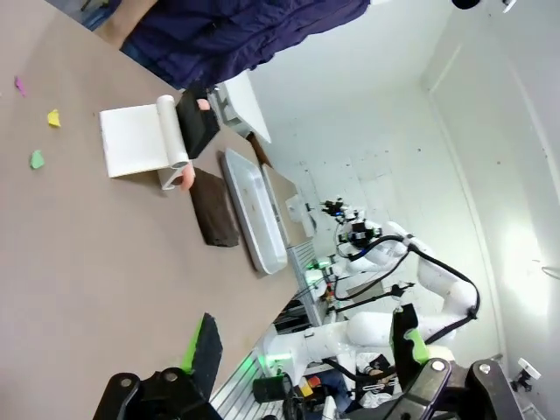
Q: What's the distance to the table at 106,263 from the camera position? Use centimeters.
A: 32.2 centimeters
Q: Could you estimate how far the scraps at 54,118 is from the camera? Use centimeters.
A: 29.2 centimeters
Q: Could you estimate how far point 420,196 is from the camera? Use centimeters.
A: 358.6 centimeters
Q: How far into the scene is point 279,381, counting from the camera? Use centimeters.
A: 83.0 centimeters
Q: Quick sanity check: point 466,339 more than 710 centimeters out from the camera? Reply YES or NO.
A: NO
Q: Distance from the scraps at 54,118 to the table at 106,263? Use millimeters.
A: 182 millimeters
